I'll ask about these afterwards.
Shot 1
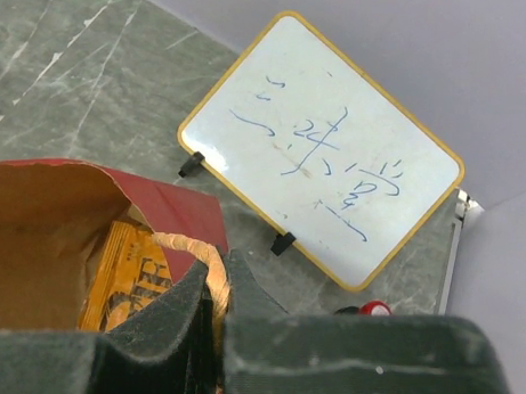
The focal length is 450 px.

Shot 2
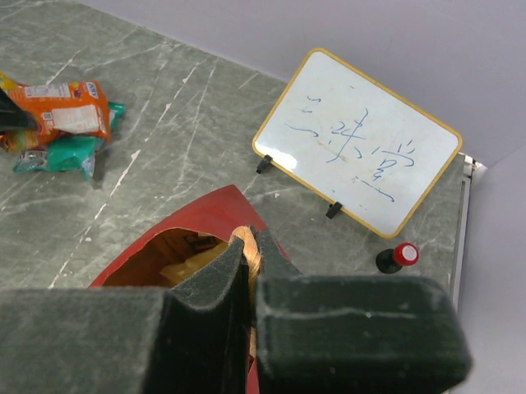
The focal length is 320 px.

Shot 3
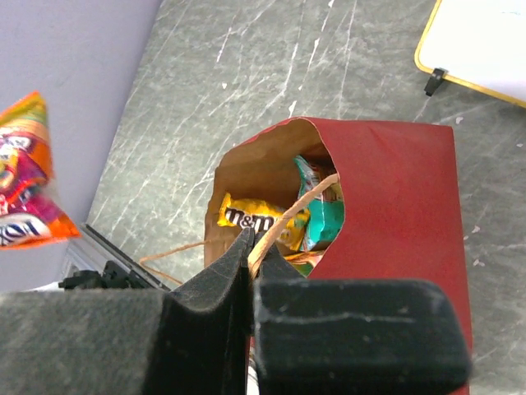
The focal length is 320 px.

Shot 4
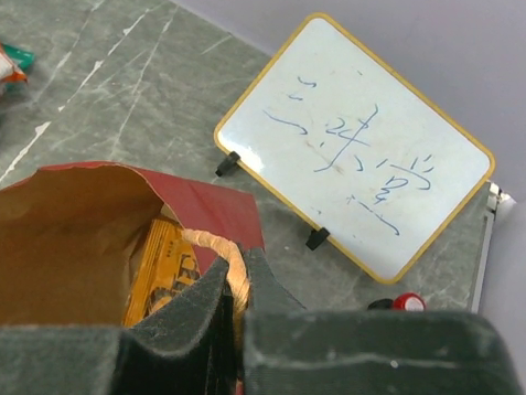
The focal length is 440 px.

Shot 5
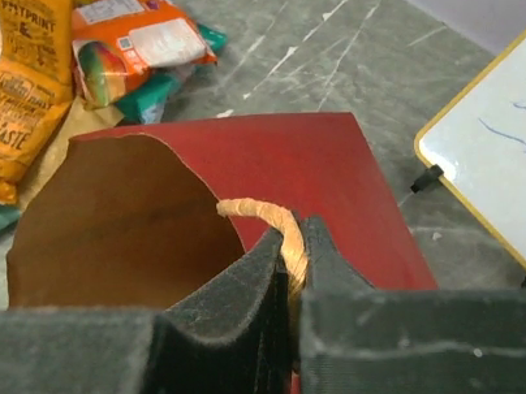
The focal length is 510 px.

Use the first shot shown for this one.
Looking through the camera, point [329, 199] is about 55 cm away.
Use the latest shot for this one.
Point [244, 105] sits 57 cm from the camera.
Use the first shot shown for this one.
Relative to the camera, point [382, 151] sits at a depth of 55 cm.
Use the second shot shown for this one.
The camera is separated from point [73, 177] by 54 cm.
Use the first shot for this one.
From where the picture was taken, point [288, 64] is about 54 cm away.
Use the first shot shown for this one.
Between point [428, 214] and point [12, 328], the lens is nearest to point [12, 328].
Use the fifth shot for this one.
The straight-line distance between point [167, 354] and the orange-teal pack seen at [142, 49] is 52 cm.
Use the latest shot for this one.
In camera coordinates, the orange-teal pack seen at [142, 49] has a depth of 52 cm.
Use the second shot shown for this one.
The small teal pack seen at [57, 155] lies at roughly 51 cm from the camera.
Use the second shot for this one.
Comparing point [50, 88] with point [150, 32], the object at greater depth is point [150, 32].
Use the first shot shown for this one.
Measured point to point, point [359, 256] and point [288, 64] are 25 cm apart.
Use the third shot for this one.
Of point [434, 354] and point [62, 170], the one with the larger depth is point [62, 170].
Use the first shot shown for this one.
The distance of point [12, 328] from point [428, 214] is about 47 cm.
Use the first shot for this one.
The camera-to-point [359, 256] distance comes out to 55 cm.
